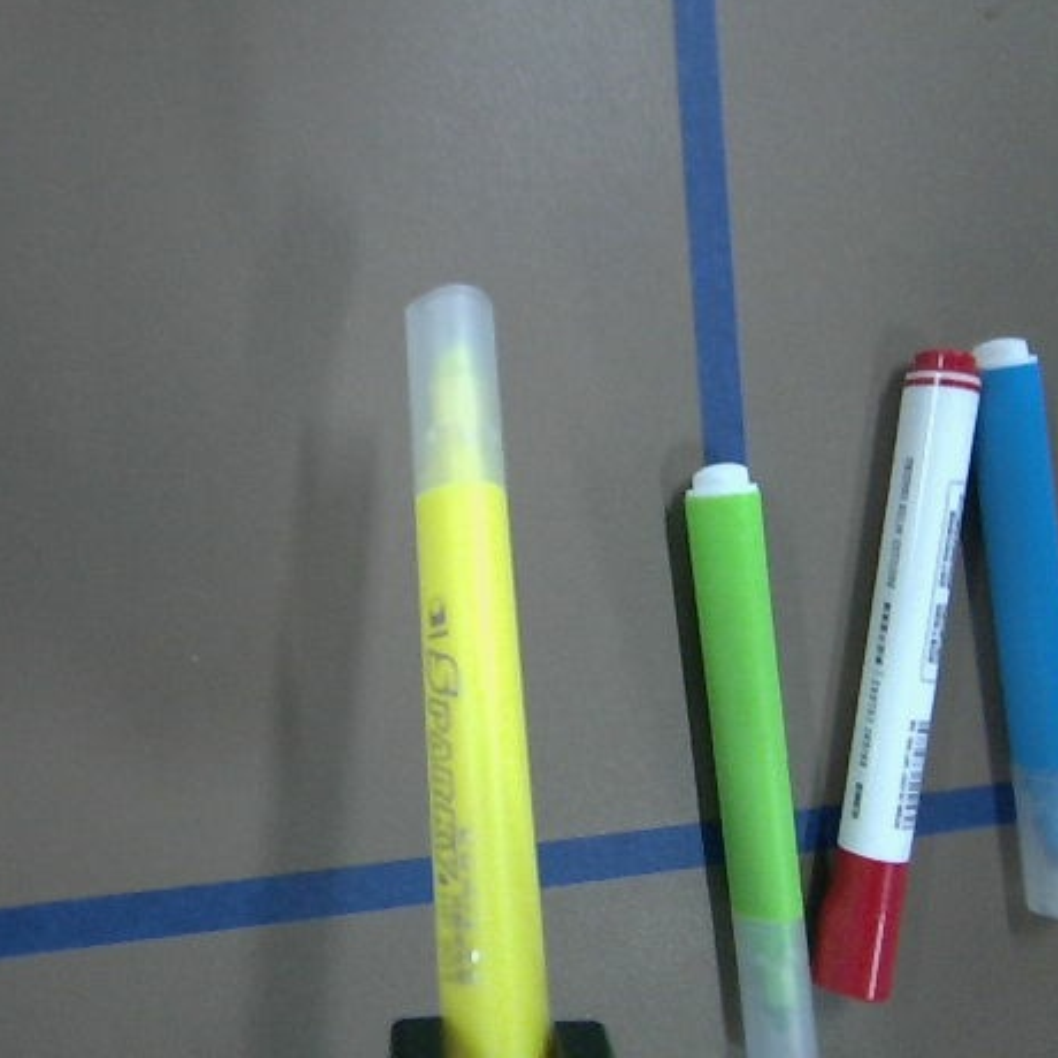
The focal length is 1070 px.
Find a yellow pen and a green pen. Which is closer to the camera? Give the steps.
Yellow pen: at (484, 852), depth ~ 14.7 cm
Green pen: at (725, 504), depth ~ 22.3 cm
Comparison: 14.7 < 22.3
Closer: yellow pen
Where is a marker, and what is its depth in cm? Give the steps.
Position in the image: (859, 930)
Edges: (848, 995), (945, 351)
Size in the image = sqrt((945 - 848)**2 + (995 - 351)**2) = 651 px
Real size ~ 14.2 cm
Depth = focal length * real size / size in the image = 1070 * 14.2 / 651 = 23.3 cm
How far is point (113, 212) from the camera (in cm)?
21.3
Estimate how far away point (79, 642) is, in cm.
21.3
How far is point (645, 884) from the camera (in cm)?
23.5
